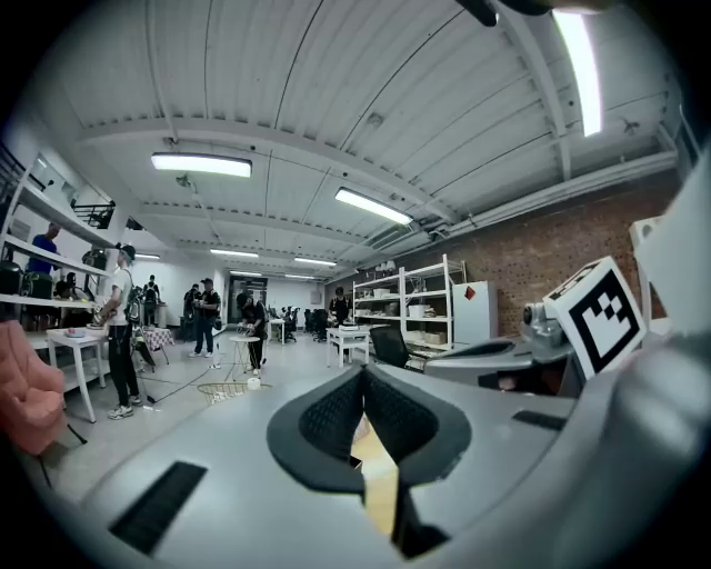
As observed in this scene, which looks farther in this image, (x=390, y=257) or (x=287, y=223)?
(x=390, y=257)

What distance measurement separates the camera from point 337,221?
3300 mm

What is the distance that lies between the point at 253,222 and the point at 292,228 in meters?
0.79

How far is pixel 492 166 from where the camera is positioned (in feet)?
5.15

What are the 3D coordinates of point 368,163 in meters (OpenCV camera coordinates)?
(0.126, -1.451, 1.791)

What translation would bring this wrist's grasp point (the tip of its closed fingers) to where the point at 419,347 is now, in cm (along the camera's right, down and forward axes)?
(113.7, 115.3, 279.5)

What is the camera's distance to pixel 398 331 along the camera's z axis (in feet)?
6.87

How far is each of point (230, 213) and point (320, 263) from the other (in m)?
3.07

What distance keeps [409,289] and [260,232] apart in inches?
146.94

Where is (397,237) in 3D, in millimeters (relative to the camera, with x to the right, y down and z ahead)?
(811, -942, 3346)

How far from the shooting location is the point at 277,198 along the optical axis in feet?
8.08

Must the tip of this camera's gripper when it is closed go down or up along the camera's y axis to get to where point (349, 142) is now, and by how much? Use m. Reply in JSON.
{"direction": "up", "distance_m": 1.599}

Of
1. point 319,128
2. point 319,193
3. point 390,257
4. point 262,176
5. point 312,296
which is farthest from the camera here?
point 312,296

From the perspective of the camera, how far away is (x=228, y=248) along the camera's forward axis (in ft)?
13.62

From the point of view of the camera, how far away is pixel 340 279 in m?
5.83

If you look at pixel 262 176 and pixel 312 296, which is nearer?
pixel 262 176

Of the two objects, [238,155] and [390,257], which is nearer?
[238,155]

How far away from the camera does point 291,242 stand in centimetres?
427.5

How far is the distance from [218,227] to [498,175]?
5.41 meters

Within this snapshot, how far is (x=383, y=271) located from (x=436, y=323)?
1674 millimetres

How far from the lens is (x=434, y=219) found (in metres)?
3.00

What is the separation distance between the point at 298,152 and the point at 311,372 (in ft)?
10.96

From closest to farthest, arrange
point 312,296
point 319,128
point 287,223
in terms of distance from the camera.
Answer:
point 319,128 < point 287,223 < point 312,296

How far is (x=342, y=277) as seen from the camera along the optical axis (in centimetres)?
569.5

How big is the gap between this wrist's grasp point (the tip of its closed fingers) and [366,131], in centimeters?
208.2

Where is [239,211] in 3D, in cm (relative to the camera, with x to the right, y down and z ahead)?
(-229.0, -137.6, 270.3)

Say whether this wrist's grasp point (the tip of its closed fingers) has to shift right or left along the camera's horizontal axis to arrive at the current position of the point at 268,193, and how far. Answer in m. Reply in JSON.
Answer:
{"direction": "left", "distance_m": 1.452}
